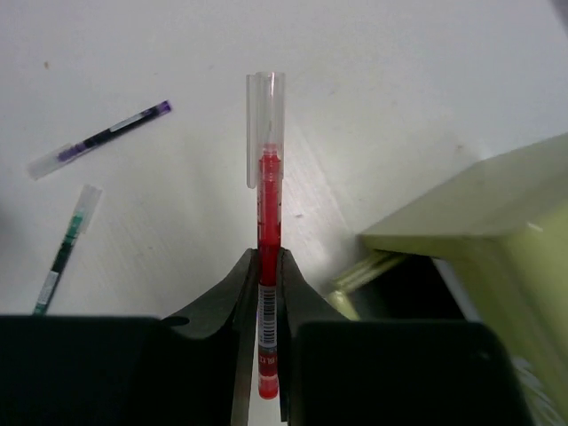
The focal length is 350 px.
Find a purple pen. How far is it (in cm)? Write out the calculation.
Position in the image: (67, 153)
Edges: (29, 173), (167, 102)
Apparent size = sqrt((167 - 29)^2 + (173 - 102)^2) = 155 px
Real size: about 14.3 cm
Depth = focal length * real size / apparent size = 350 * 14.3 / 155 = 32.3 cm
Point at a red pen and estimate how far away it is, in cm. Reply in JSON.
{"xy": [271, 146], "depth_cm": 14.0}
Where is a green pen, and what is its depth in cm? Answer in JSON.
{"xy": [90, 197], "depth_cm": 31.8}
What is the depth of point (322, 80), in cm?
34.0
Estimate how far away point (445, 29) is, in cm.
35.2
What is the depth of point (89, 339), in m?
0.03
